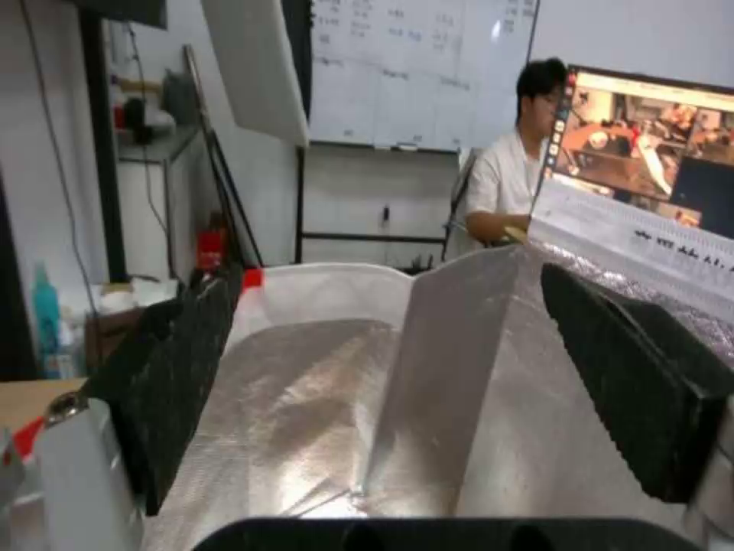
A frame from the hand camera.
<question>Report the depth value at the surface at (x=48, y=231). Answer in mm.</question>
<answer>899</answer>
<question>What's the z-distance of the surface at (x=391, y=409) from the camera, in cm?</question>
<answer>28.5</answer>
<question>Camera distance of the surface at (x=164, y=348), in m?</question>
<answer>0.082</answer>
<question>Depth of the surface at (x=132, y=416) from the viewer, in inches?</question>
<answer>2.8</answer>
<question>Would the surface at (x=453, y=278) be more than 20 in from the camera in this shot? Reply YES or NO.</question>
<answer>NO.</answer>
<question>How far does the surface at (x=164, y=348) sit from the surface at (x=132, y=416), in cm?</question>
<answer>1.4</answer>
